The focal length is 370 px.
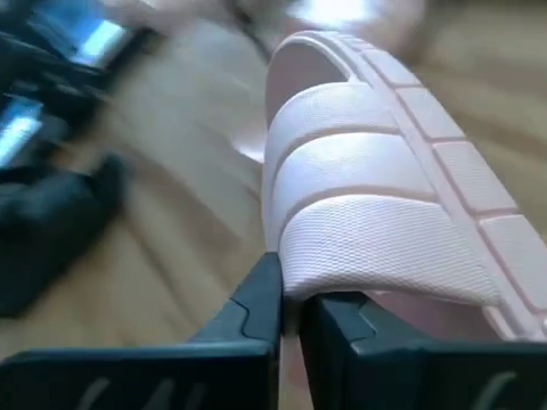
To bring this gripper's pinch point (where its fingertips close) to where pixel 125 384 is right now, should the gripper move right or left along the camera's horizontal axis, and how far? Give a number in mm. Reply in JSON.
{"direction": "left", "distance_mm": 20}

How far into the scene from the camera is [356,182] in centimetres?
9.7

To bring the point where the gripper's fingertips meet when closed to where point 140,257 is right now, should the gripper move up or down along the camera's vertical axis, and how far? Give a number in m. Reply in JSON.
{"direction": "down", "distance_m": 0.039}

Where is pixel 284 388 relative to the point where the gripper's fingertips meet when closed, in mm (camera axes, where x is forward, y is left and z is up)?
(152, -2, -112)

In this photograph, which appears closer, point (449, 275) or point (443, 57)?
point (449, 275)

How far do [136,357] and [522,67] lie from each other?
0.35m

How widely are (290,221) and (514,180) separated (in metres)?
0.22

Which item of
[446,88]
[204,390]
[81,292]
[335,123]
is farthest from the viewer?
[81,292]

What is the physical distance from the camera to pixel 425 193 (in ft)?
0.32

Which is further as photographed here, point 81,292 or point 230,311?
point 81,292

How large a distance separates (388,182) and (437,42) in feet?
1.00

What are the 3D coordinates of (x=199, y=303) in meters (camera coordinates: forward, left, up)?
(0.329, 0.066, -0.089)

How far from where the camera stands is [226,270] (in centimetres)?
33.3

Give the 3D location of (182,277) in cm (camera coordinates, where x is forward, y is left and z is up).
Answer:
(35.3, 8.8, -7.0)

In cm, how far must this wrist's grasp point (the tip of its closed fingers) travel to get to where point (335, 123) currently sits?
4.5

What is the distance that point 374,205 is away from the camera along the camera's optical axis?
3.60 inches

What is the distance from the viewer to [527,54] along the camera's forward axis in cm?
29.3

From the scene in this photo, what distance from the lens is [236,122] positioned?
1.382ft

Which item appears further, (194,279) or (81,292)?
(81,292)

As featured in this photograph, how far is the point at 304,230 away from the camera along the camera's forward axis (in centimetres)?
9.2

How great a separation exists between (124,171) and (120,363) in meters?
0.49

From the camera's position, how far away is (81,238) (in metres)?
0.44

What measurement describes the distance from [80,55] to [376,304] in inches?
29.58

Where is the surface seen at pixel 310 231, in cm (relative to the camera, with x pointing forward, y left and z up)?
(9.0, -0.9, -0.7)

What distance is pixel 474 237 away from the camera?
0.09 meters

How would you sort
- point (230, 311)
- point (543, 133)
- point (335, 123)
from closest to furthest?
point (230, 311) < point (335, 123) < point (543, 133)

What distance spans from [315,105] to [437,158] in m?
0.04
